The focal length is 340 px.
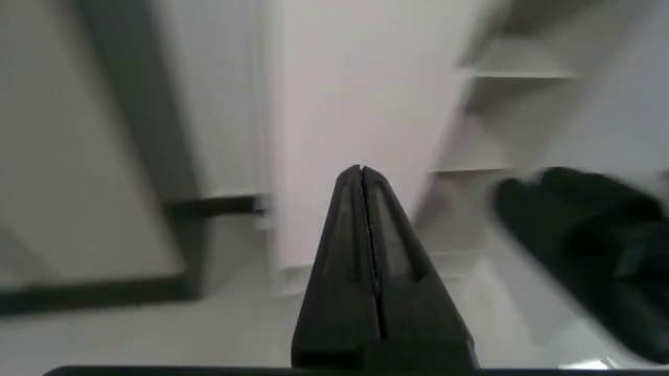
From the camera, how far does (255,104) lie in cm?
40.6

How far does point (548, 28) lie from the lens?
0.490 meters

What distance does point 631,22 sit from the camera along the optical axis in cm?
41.8

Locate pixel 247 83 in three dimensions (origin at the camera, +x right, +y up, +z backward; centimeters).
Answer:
(-9.6, 12.3, -38.6)

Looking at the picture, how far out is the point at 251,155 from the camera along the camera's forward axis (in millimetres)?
447

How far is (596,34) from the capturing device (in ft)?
1.467

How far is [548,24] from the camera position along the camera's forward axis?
0.488 m

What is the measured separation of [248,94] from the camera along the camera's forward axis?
39.5 centimetres

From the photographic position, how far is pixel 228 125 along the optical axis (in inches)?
16.18

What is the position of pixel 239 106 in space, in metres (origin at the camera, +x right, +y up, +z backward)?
(-0.107, 0.100, -0.399)

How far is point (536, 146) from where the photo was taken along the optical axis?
568mm
